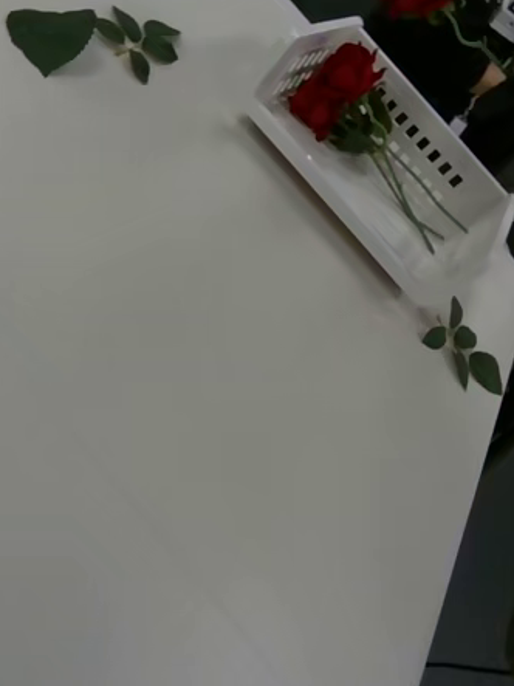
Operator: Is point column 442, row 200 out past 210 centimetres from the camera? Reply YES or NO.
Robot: NO
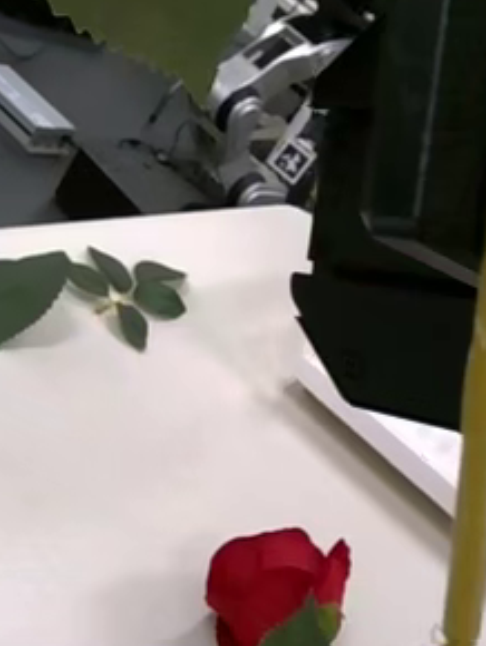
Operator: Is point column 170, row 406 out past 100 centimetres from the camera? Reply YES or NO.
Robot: NO
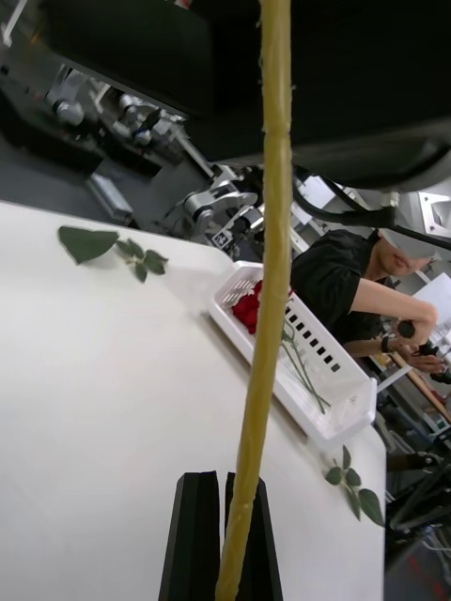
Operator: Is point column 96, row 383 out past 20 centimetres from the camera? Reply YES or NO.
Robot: YES
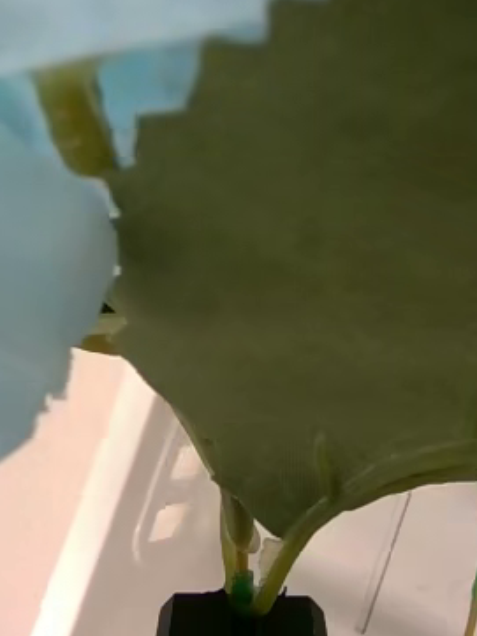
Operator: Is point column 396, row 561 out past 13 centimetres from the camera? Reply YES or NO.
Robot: YES
